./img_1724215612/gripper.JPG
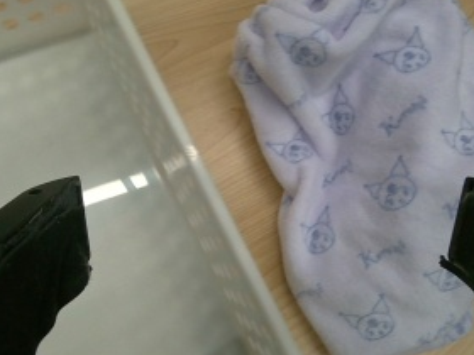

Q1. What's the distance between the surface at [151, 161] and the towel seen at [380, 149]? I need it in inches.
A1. 5.4 inches

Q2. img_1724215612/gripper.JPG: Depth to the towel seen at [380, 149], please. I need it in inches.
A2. 8.4 inches

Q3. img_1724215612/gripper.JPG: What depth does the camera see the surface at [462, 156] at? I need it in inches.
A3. 7.9 inches

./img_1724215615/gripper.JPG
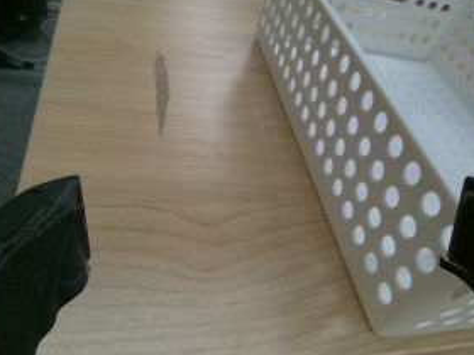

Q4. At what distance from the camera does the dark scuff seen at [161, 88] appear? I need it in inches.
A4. 9.8 inches

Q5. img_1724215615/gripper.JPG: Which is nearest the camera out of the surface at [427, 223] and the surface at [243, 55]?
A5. the surface at [427, 223]

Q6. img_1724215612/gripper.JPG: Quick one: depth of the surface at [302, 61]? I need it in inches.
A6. 8.1 inches

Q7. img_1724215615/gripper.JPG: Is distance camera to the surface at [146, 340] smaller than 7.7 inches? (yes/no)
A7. yes

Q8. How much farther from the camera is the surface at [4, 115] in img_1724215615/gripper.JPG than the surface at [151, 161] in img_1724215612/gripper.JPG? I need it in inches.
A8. 31.7 inches

